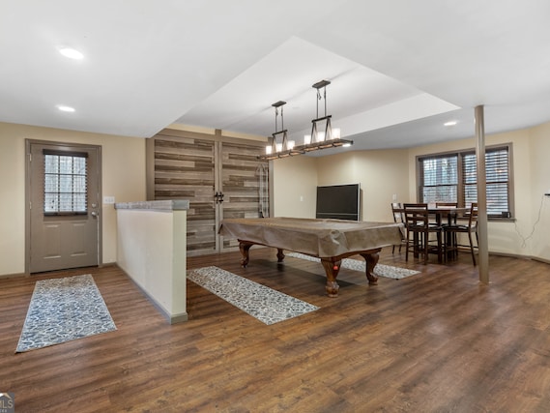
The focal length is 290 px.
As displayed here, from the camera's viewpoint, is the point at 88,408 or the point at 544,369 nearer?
the point at 88,408

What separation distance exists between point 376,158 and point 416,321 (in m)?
5.06

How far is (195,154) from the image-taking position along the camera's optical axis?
18.7ft

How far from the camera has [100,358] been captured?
1.92m

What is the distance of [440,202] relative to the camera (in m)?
6.21

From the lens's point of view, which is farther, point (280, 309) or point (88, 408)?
point (280, 309)

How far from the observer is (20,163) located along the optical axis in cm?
407

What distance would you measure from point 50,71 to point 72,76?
16cm

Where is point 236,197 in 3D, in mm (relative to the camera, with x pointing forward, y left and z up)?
(6275, 863, 195)

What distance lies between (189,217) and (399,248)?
14.1 ft

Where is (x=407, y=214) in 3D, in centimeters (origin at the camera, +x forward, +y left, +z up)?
(533, -241, -14)

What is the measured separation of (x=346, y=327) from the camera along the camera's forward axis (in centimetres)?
245

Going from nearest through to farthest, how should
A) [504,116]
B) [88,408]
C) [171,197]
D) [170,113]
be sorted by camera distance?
[88,408] < [170,113] < [504,116] < [171,197]

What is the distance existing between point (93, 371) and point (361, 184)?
6453mm

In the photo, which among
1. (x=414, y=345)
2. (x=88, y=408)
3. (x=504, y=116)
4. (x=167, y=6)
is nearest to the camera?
(x=88, y=408)

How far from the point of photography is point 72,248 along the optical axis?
14.6 ft

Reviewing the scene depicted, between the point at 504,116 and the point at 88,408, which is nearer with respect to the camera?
the point at 88,408

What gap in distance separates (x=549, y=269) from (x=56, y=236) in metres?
7.64

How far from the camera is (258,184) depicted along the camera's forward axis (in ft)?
21.8

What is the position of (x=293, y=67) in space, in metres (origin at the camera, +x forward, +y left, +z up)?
(3.25, -0.20, 1.58)

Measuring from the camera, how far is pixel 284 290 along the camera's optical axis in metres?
3.42

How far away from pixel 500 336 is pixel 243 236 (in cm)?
301

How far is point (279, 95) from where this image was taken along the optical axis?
13.5ft
